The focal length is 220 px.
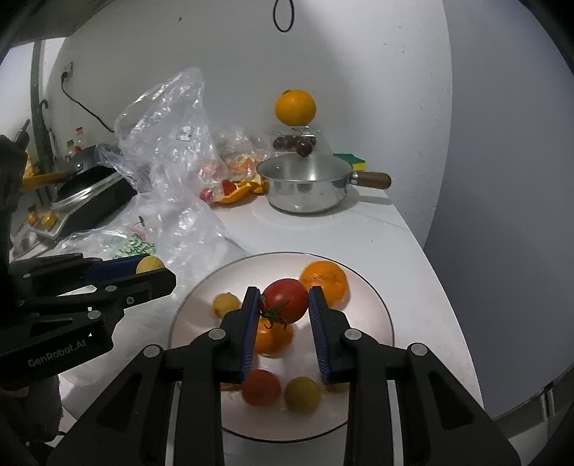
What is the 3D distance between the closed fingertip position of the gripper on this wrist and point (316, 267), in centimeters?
6.2

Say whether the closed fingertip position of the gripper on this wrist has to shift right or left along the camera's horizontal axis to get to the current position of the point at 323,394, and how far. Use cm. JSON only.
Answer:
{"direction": "right", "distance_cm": 2.8}

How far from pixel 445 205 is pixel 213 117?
25.84 inches

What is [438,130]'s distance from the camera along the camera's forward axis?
0.496 m

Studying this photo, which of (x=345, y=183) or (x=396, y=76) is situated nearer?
(x=345, y=183)

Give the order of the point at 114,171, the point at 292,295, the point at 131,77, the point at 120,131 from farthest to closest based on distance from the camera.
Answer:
the point at 131,77, the point at 114,171, the point at 120,131, the point at 292,295

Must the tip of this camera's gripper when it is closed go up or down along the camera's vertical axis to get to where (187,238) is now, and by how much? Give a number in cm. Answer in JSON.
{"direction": "up", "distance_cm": 3.2}

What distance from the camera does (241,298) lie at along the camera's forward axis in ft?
0.683

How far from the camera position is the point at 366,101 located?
499mm

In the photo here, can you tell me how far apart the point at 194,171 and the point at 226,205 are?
88 mm

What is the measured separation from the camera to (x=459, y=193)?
0.339 metres

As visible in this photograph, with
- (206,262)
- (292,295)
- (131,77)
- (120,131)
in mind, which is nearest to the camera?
(292,295)

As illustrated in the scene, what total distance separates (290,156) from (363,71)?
36.6cm

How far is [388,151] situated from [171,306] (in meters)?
0.645

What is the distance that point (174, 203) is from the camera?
9.72 inches

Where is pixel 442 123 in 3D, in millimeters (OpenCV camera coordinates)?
(488, -339, 480)

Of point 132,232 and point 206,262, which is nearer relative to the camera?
point 206,262

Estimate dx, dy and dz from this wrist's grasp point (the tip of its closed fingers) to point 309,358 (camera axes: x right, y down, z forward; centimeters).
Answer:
(1.9, 6.1, 2.5)

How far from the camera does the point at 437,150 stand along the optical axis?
530mm

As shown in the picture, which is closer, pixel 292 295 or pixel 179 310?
pixel 292 295

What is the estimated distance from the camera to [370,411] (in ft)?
0.134

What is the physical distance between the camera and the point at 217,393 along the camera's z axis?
0.169 feet

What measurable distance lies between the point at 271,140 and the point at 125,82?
0.614 meters

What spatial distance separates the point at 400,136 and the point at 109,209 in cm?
80.6

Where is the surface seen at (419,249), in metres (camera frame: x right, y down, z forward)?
(0.187, 0.021, 0.262)

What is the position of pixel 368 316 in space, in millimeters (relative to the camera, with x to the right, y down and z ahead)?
(71, 69, 167)

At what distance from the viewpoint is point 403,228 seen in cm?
30.8
